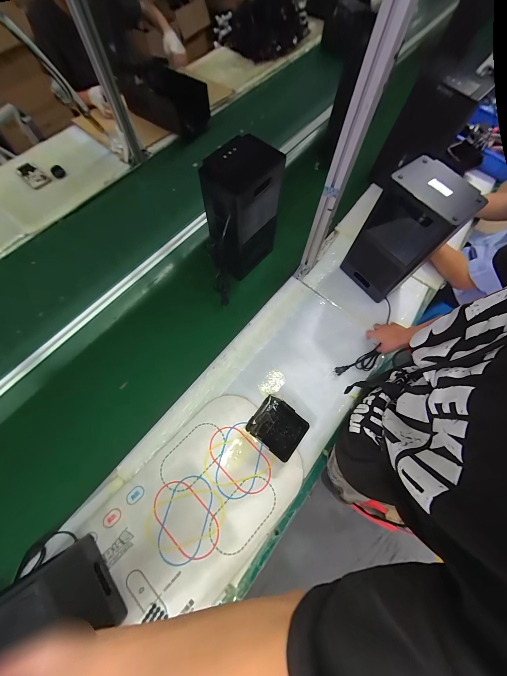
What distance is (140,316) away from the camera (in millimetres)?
908

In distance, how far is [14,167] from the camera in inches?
40.72

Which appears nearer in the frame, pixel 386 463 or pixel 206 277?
pixel 386 463

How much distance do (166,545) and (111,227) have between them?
3.824 ft

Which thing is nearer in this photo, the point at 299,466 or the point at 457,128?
the point at 299,466

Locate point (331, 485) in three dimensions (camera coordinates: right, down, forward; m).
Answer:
(0.214, 0.408, 0.711)

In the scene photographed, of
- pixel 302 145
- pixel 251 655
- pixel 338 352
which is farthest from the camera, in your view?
pixel 302 145

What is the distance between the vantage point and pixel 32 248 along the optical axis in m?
0.991

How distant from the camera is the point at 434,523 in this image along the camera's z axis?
0.189 m

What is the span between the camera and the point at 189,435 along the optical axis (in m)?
0.715

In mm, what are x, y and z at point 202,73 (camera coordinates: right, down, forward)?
(-236, -1226, 1195)

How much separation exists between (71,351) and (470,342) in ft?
3.343

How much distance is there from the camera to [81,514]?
2.057ft

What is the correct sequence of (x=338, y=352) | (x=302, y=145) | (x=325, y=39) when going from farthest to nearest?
(x=325, y=39), (x=302, y=145), (x=338, y=352)

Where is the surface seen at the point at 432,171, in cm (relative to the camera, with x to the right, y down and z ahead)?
(42.3, -39.4, 61.0)

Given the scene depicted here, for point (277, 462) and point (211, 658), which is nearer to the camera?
point (211, 658)

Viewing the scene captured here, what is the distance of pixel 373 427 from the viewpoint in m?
0.439

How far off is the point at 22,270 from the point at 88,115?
2.190 feet

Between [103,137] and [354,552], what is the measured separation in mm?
2264

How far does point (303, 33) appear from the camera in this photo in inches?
57.43

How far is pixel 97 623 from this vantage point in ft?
1.769

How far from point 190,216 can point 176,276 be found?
54.1 centimetres

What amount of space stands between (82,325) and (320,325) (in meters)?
0.773
